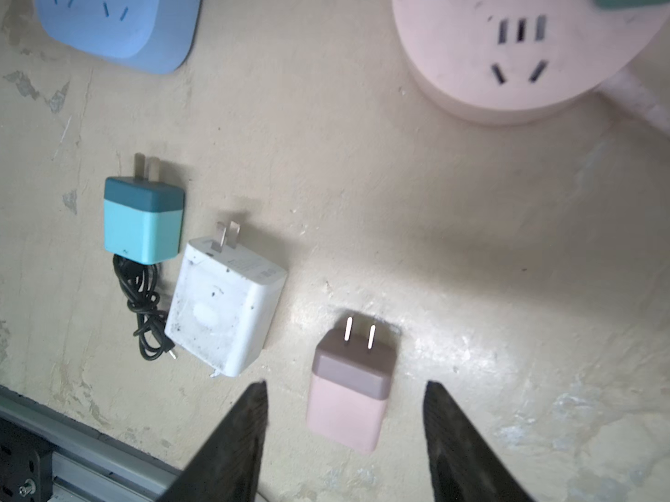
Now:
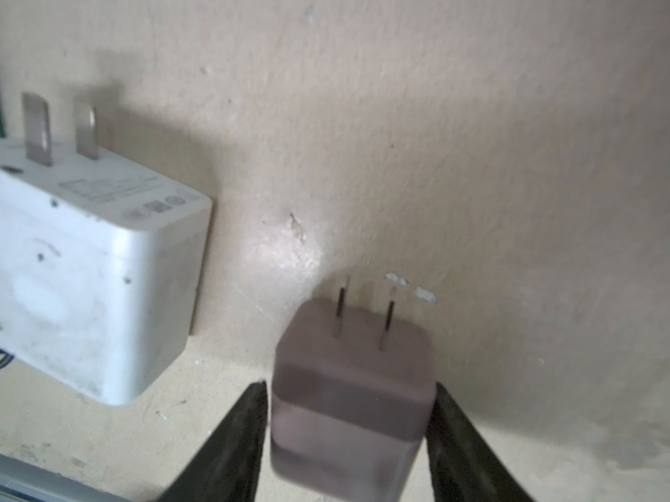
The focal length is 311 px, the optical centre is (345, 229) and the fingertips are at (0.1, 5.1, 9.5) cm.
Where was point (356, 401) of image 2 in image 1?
[352, 377]
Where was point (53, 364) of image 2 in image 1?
[201, 350]
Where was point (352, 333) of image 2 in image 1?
[354, 345]
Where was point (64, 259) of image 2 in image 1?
[224, 295]
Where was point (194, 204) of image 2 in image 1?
[280, 273]
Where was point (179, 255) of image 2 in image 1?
[271, 298]
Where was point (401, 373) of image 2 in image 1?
[377, 365]
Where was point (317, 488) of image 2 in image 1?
[330, 433]
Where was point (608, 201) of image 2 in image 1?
[478, 285]
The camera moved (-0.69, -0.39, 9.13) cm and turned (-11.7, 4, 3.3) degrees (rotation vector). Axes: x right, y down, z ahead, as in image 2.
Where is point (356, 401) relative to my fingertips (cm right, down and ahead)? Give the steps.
Same point in image 1: (352, 377)
Lens distortion: small
Without the rotation = (352, 377) rotated by (11.7, -4, -3.3) degrees = (337, 305)
Shift in y = 305 - 401 = -96 px
Pixels from centre = 305 - 229 = 76 px
Depth = (focal length × move down - pixels from centre × move ahead) / shift = (311 × (-0.39) - 76 × 9.13) / (-96) = (-121.29 - 693.88) / (-96) = -815.17 / (-96) = 8.5 cm
Right of the camera ≈ 0.3 cm
Down from the camera ≈ 4.4 cm
Offset = (right, down, depth) - fingertips = (0.3, 4.4, 8.5) - (0.1, 5.1, 9.5) = (0.2, -0.7, -1.0) cm
If I closed now, would that point be between the fingertips? maybe
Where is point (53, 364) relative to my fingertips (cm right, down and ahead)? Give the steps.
Same point in image 1: (201, 350)
Lens distortion: small
Without the rotation = (201, 350) rotated by (11.7, -4, -3.3) degrees = (189, 292)
Shift in x = 189 - 53 = 136 px
Pixels from centre = 189 - 345 = -156 px
Depth = (focal length × move right - pixels from centre × move ahead) / shift = (311 × (-0.69) - (-156) × 9.13) / 136 = (-214.59 - (-1424.28)) / 136 = 1209.69 / 136 = 8.9 cm
Right of the camera ≈ -8.4 cm
Down from the camera ≈ 3.6 cm
Offset = (right, down, depth) - fingertips = (-8.4, 3.6, 8.9) - (0.1, 5.1, 9.5) = (-8.5, -1.5, -0.6) cm
If I closed now, would that point be between the fingertips? no
